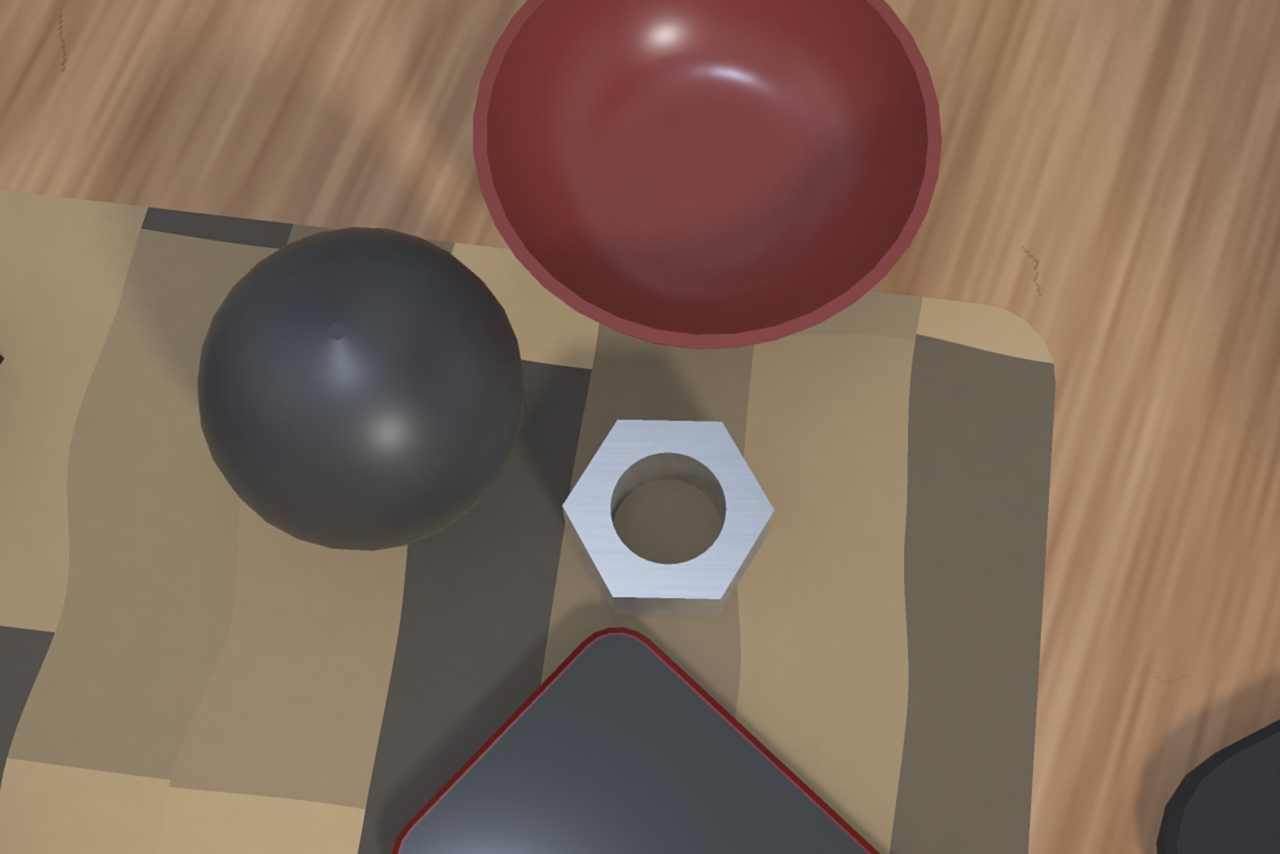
Depth-wise, how much farther is the bowl near column 707, row 159 than the ball near column 361, row 389? (in inches) Leave out the unit.
Answer: 3.2
camera to the nut near column 681, row 461 distance pls
(in inches) Leave out the unit.
Answer: 15.1
Tell me the distance from the viewpoint to the spot at column 535, row 121. (in inches) Leave out the unit.
Answer: 16.1
Report the depth value at the spot at column 635, row 366. (in inches) Leave out the unit.
Answer: 16.0
